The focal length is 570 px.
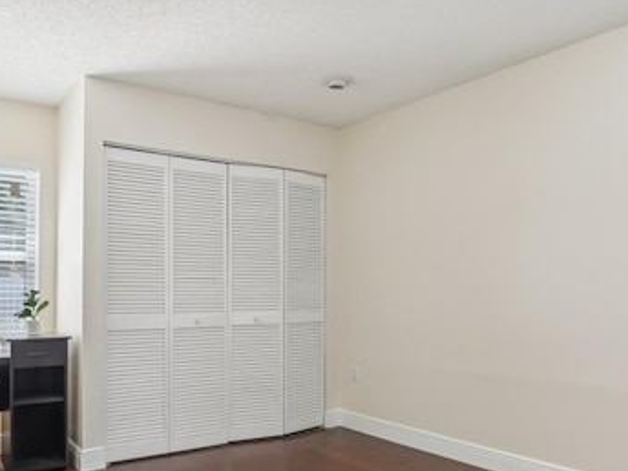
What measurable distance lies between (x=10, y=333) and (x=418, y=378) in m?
2.96

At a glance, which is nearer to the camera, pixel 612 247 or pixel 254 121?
pixel 612 247

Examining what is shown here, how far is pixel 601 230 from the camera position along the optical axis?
129 inches

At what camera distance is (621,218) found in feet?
10.5

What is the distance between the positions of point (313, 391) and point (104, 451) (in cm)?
179

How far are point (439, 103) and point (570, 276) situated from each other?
1530 mm

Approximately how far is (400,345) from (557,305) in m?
1.22

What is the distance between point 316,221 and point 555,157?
75.4 inches

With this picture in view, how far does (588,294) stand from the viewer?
330 cm

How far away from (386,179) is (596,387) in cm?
209

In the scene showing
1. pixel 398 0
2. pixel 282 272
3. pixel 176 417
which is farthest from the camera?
pixel 282 272

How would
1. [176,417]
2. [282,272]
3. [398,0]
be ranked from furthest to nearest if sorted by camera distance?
1. [282,272]
2. [176,417]
3. [398,0]

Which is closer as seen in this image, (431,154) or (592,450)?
(592,450)

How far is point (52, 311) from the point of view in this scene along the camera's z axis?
13.1ft

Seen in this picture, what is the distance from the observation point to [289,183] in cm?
465

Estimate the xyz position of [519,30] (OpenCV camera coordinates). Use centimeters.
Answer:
(107, -107, 329)

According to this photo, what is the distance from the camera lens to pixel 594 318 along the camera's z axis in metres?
3.26

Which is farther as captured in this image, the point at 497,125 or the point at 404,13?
the point at 497,125

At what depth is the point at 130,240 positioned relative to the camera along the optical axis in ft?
12.3

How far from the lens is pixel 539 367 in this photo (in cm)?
346

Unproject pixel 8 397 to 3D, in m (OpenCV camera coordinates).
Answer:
(-1.93, 1.02, 3.33)

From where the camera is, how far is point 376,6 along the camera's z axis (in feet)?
9.72

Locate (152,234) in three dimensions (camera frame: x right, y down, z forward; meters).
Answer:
(-1.12, 0.00, 3.86)
